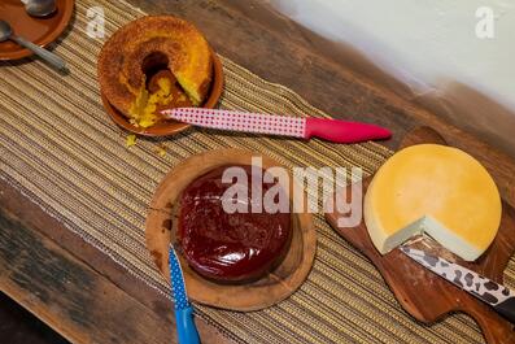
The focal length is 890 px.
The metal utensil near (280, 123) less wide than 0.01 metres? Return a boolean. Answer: false
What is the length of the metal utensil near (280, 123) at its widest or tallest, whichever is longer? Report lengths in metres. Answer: 0.32 metres
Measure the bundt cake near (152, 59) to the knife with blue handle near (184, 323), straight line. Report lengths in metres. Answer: 0.37 metres
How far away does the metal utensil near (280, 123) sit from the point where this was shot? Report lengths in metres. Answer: 1.25 metres
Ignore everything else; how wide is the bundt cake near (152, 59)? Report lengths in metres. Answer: 0.16 metres
